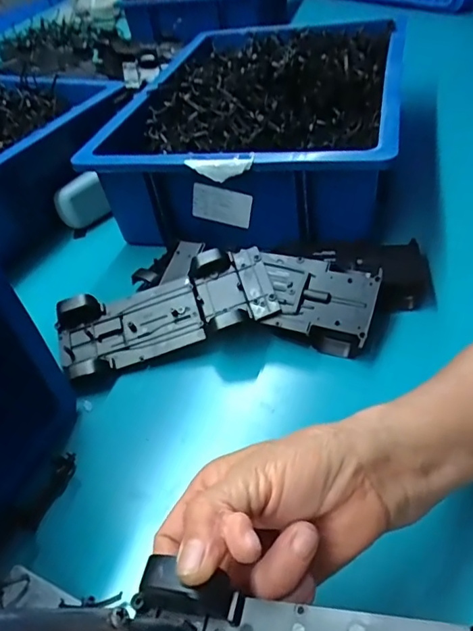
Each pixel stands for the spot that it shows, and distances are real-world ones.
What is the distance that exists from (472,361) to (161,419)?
0.23 m

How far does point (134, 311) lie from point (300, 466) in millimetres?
277

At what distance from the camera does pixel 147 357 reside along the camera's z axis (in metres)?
0.43

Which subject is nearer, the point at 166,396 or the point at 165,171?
the point at 166,396

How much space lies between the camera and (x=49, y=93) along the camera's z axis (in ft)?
2.31

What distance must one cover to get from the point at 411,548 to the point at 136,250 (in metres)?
0.41

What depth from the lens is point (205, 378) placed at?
417mm

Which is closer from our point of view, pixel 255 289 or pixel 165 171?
pixel 255 289

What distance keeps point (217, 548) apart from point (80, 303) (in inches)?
11.95

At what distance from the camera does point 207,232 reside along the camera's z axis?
1.772 ft

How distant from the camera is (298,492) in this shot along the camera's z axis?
0.21 meters

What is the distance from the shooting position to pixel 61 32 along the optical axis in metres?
1.24

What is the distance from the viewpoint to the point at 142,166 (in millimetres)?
485

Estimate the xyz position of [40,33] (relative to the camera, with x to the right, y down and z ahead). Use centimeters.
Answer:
(-48.8, -70.1, 125.1)

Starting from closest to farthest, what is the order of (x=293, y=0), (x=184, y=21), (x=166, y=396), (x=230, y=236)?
1. (x=166, y=396)
2. (x=230, y=236)
3. (x=184, y=21)
4. (x=293, y=0)

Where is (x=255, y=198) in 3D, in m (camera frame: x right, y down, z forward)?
(0.018, -0.114, 0.488)

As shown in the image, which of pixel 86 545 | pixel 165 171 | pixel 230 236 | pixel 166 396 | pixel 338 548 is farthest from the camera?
pixel 230 236

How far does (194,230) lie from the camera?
54.3 centimetres

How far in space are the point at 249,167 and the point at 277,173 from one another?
2.6 cm

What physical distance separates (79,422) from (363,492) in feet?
0.82

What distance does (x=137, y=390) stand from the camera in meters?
0.42

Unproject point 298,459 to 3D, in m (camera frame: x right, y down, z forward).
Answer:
(0.027, 0.062, 0.218)

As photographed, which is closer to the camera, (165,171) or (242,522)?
(242,522)
